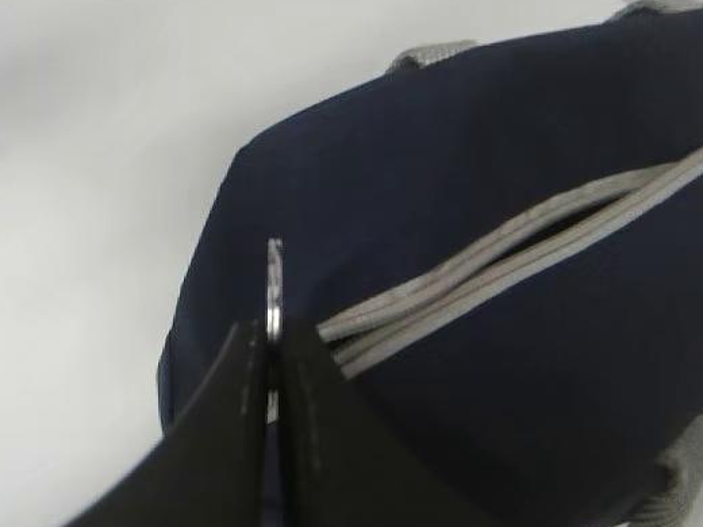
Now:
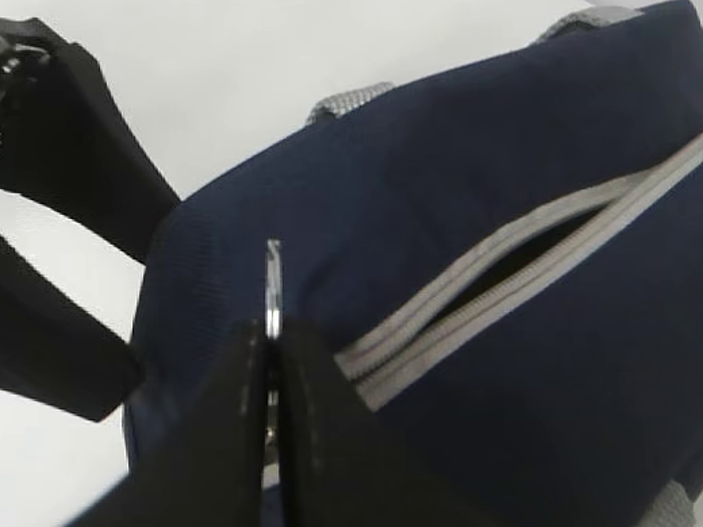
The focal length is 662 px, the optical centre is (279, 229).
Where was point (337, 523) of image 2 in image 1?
on the gripper
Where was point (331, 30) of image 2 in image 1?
[375, 17]
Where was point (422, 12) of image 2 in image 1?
[466, 6]
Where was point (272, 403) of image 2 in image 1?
on the gripper
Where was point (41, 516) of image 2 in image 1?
[66, 465]
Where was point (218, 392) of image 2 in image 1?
on the gripper
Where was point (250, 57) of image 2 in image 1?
[293, 38]
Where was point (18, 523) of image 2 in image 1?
[43, 470]
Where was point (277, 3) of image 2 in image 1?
out of view
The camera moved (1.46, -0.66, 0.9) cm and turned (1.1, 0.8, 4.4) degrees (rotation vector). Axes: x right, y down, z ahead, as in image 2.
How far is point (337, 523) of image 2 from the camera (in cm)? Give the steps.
Match in image 1: it moves with the camera, so can't triangulate
Depth by eye ~ 6.3 cm
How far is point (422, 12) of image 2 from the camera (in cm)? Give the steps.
Match in image 1: (466, 6)
Lens distortion: small
With the camera's turn undone = (466, 6) rotated by (-1.1, -0.8, -4.4) degrees = (438, 8)
Parallax in x = 438 - 422 = 16 px
Pixels from centre = 438 - 279 = 159 px
Depth = (focal length * move right - pixels from centre * move ahead) / parallax = (662 * 1.46 - 159 * 0.9) / 16 = (966.52 - 143.1) / 16 = 823.42 / 16 = 51.5 cm
